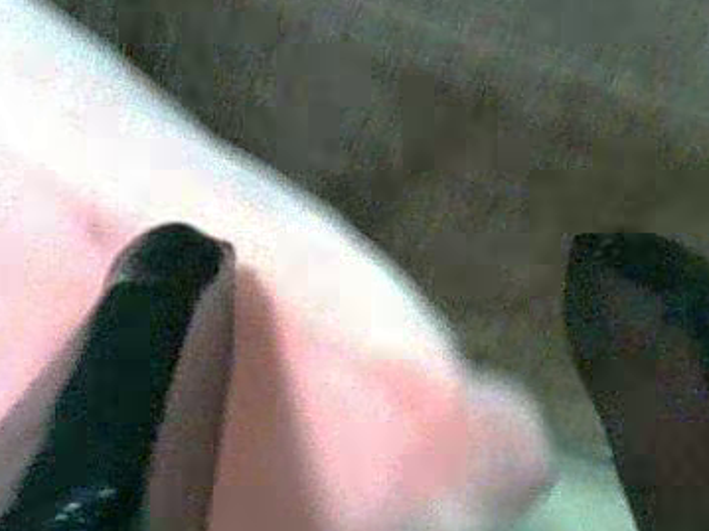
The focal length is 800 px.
Operator: What's the depth of the point at (x=449, y=437) in this frame? No need to be exact. Spell it out.
Robot: eleven centimetres
Operator: whats closer to the camera the point at (x=186, y=46) or the point at (x=190, y=275)
Robot: the point at (x=190, y=275)
Operator: How far back from the lens is the point at (x=58, y=245)? No need to be exact. Spell it out.
Robot: twelve centimetres
Operator: I want to know how far the point at (x=2, y=445) is from the camera. No need to be exact. Spell it out.
Robot: six centimetres
Operator: What depth does the camera see the point at (x=117, y=324) at? No need to be exact. Spell it out.
Robot: seven centimetres
Operator: What is the Euclidean distance between the point at (x=2, y=445) and the point at (x=58, y=245)? No need to be exact. Spell it out.
Robot: six centimetres
Operator: I want to know how far the point at (x=60, y=208) is from the camera. No need to be exact. Spell it out.
Robot: twelve centimetres
